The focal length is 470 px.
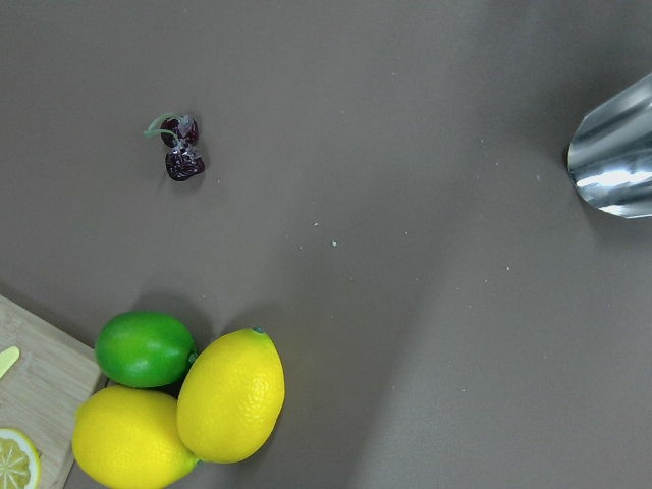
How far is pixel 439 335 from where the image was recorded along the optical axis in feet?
1.05

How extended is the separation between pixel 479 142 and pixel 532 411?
0.18 meters

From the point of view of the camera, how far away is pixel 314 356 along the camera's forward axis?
1.104 feet

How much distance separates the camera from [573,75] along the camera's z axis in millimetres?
307

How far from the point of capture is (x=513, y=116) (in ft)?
1.03

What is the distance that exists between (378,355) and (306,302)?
6.3cm

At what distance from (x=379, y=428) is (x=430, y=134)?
206mm

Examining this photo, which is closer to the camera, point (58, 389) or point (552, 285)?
point (552, 285)

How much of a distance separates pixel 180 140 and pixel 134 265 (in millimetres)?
105

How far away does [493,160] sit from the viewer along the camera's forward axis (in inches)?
12.41

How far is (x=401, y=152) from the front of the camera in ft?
1.08

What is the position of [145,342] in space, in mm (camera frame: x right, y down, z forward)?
(-122, 67, 315)

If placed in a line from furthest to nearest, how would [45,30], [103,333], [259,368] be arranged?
[45,30] → [103,333] → [259,368]

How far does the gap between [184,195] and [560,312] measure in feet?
0.91

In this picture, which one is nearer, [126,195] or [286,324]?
[286,324]

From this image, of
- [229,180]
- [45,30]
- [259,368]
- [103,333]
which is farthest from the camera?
[45,30]

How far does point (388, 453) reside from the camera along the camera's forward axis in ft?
1.06

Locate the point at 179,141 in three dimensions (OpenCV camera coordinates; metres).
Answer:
(-0.108, -0.075, 0.345)

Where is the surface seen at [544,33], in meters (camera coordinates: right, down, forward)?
(0.144, -0.139, 0.311)

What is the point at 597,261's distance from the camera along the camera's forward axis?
300 millimetres

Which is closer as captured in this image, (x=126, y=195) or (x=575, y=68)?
(x=575, y=68)

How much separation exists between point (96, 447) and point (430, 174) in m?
0.28

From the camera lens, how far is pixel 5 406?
0.36m
